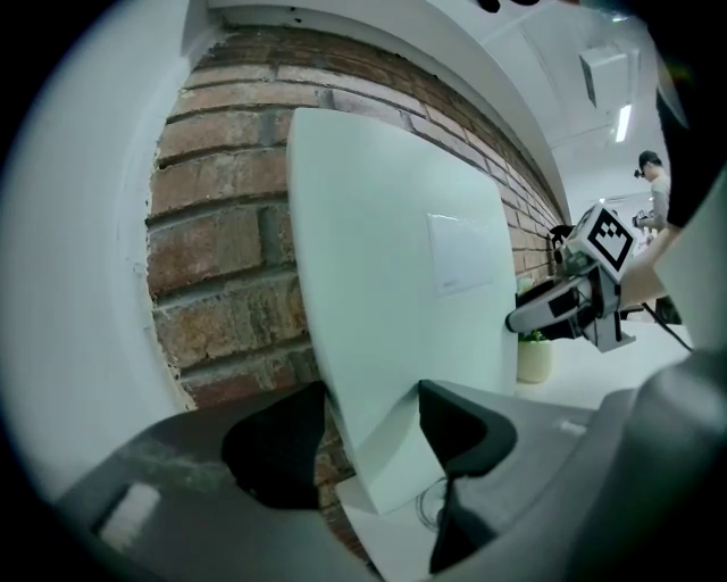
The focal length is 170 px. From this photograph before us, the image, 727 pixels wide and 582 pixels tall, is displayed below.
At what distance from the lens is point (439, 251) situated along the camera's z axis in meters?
0.102

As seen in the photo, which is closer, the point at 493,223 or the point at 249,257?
the point at 249,257

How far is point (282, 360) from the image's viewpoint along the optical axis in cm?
12.2

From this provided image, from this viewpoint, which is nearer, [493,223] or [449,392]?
[449,392]

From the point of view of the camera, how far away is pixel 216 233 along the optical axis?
9.9cm

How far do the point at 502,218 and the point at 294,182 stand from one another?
189 mm

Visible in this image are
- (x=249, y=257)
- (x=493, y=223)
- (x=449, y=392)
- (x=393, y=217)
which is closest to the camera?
(x=449, y=392)

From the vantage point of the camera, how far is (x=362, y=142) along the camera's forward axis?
0.082 meters

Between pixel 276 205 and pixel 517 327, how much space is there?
25.1 centimetres

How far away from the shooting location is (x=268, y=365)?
11.8 centimetres

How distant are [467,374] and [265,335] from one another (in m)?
0.155

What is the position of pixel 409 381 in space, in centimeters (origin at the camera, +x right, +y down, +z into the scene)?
(2.4, 5.0, 9.3)

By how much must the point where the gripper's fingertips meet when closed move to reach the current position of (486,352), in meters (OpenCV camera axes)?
(0.090, -0.006, 0.011)

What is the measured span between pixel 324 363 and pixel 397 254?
0.066 meters

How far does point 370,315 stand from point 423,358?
0.145ft

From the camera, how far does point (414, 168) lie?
9.8cm

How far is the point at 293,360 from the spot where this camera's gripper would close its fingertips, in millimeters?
69

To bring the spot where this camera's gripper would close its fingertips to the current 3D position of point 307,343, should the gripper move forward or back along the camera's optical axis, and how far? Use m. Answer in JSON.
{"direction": "forward", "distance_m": 0.022}

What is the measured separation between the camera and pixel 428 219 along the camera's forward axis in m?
0.100

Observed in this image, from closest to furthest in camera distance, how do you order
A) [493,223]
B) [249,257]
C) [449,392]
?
1. [449,392]
2. [249,257]
3. [493,223]

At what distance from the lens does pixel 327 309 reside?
74mm

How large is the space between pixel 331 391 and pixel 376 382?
0.024m

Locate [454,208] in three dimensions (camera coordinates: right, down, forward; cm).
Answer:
(6.4, -6.4, 11.0)

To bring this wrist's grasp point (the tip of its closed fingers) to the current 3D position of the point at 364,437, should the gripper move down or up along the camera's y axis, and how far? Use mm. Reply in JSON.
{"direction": "down", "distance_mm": 27}

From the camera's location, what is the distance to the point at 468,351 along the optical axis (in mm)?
112

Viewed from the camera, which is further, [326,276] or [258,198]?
[258,198]

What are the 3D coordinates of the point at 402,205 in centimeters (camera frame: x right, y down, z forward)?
(2.0, -5.3, 9.3)
